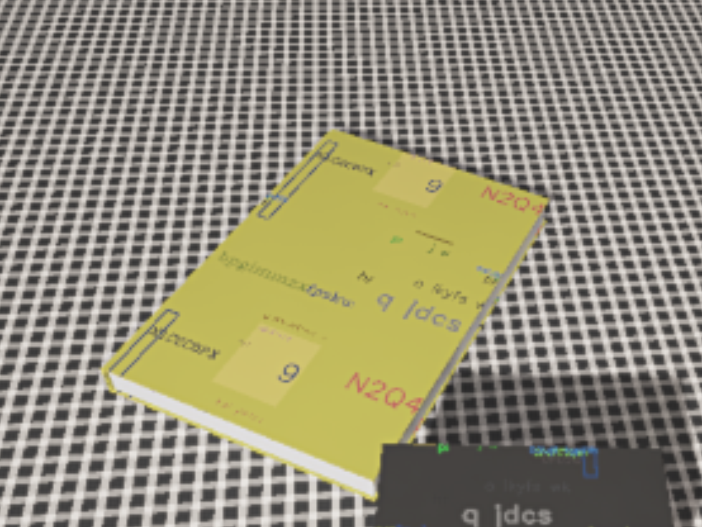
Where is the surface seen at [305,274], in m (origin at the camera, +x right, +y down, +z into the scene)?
(-0.025, 0.007, 0.538)

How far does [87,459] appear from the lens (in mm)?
479

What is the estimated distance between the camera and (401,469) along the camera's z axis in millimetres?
372

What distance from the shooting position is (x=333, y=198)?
0.58 meters

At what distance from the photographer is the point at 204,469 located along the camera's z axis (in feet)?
1.54

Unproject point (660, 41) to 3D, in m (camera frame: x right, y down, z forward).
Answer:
(0.257, -0.187, 0.739)

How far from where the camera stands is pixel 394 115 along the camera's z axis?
0.68 m

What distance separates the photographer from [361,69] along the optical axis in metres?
0.72

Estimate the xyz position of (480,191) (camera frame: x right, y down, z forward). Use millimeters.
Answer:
(84, -47, 583)

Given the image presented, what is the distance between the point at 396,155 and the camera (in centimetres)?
61.4

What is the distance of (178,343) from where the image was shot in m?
0.51

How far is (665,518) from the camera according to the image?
1.131ft
